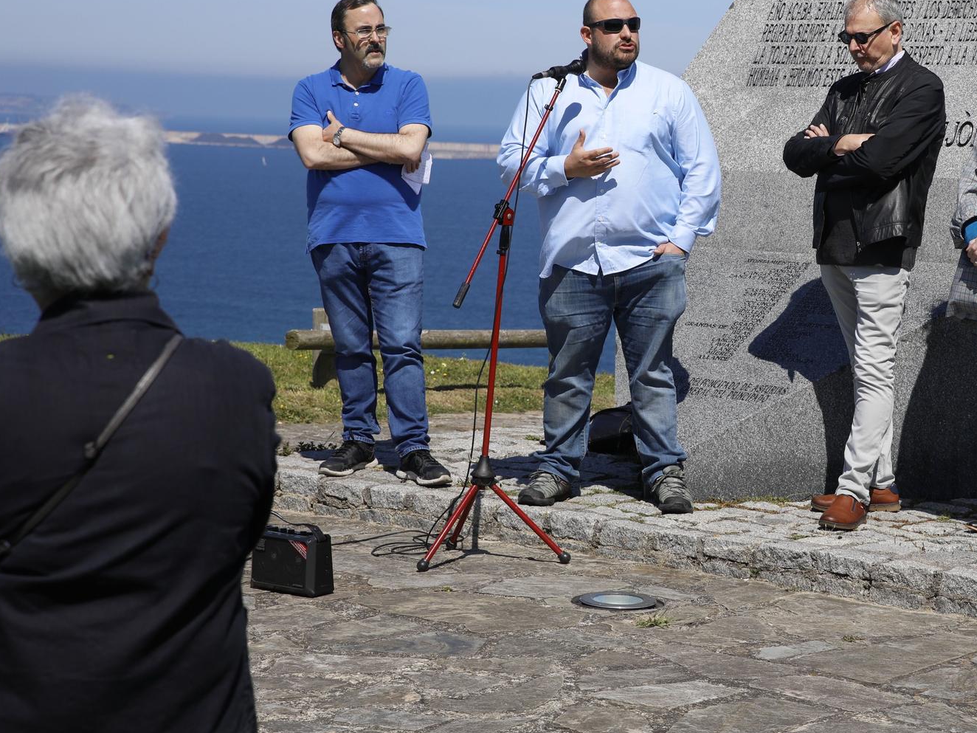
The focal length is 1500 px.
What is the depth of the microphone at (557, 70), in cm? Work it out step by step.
Opposite edges: (531, 78), (589, 49)
Physical size across the line of sight ≈ 27.2 cm
Size in pixels = sqrt((589 - 531)^2 + (78 - 49)^2) = 65 px
Depth = focal length * physical size / size in pixels = 1500 * 27.2 / 65 = 627.7 cm
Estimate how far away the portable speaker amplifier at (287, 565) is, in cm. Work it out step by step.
Opposite edges: (252, 560), (332, 560)
Physical size across the line of sight ≈ 28.6 cm
Size in pixels = 332 - 252 = 80 px
Depth = focal length * physical size / size in pixels = 1500 * 28.6 / 80 = 536.2 cm
